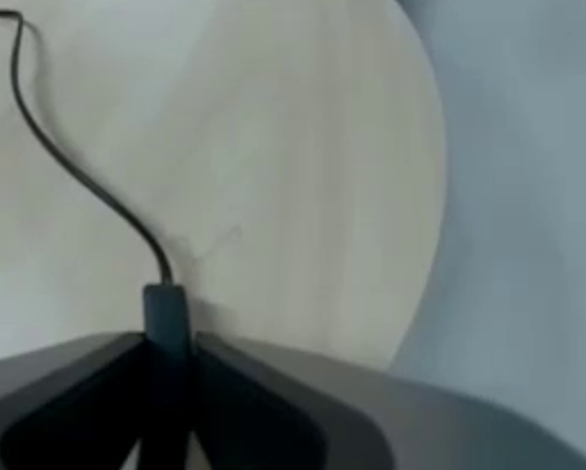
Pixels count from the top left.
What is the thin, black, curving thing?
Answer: A cable
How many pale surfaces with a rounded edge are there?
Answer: One
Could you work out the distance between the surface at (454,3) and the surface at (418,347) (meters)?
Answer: About 0.786m
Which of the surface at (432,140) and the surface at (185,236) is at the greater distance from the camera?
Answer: The surface at (432,140)
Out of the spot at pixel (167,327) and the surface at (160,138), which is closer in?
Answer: The spot at pixel (167,327)
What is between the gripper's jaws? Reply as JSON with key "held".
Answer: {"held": "dark rectangular cable end"}
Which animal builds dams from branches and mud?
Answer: The beaver
